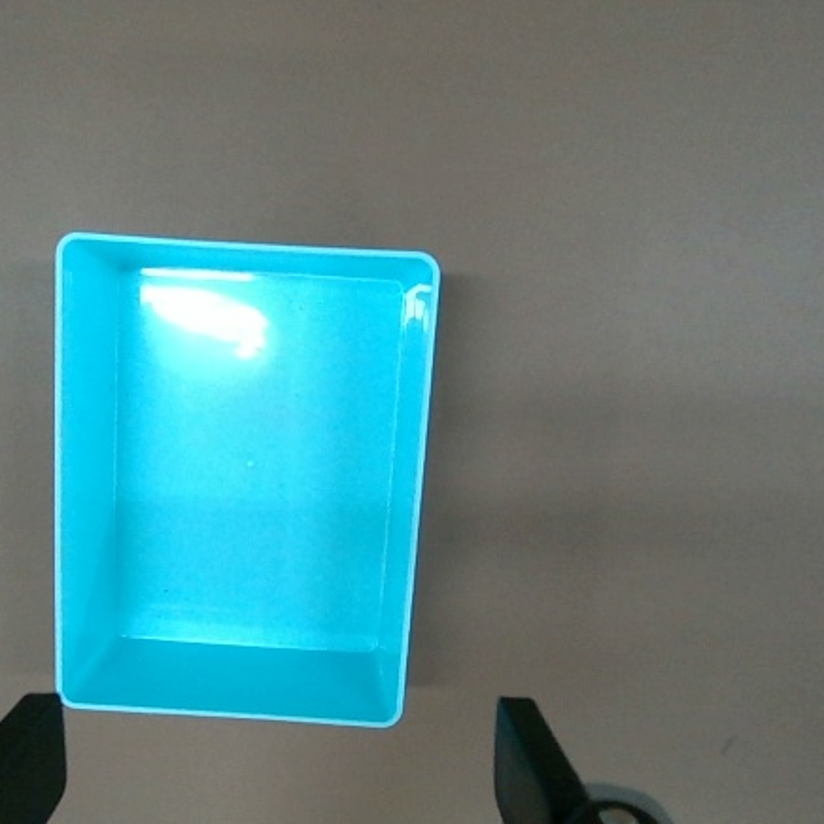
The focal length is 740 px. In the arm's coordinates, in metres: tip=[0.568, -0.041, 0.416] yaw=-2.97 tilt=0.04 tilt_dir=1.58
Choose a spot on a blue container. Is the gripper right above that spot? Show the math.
Blue container: pixel (85, 471)
Where the gripper would land: (316, 472)
Offset right in the image ≈ -0.162 m
Offset up in the image ≈ 0.013 m
Image right, in the arm's axes = (cos(yaw), sin(yaw)) = (cos(-2.97), sin(-2.97)) = (-0.985, -0.171)
Image up, in the arm's axes = (-sin(yaw), cos(yaw)) = (0.171, -0.985)
Move = offset right × image right + offset up × image up = -0.162 × (-0.985, -0.171) + 0.013 × (0.171, -0.985) = (0.162, 0.015) m
Target = tip + move = (0.568, -0.041) + (0.162, 0.015) = (0.730, -0.026) m
Distance to move = √(0.162² + 0.015²) = 0.163 m
Lined up (within 0.02 m)? 0.163 ≥ 0.02, so no
